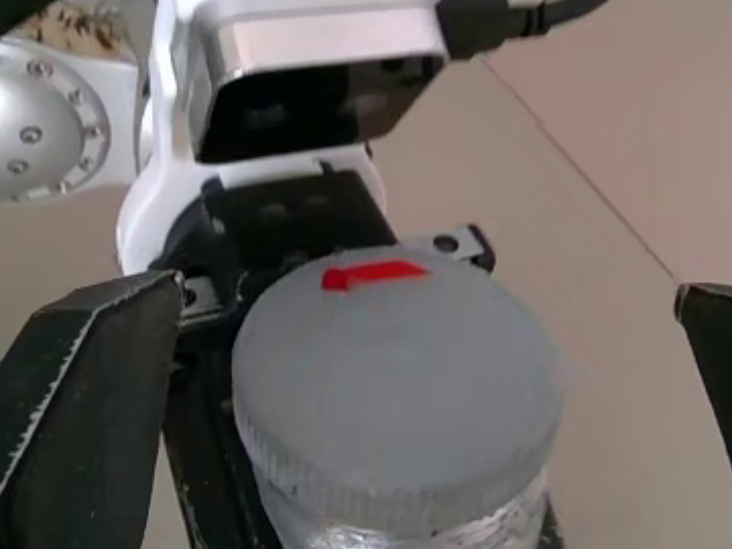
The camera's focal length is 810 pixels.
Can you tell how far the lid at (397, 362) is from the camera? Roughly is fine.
approx. 116 mm

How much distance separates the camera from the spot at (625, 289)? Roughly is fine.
approx. 433 mm

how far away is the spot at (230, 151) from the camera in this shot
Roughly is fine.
approx. 146 mm

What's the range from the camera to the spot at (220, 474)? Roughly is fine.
approx. 132 mm

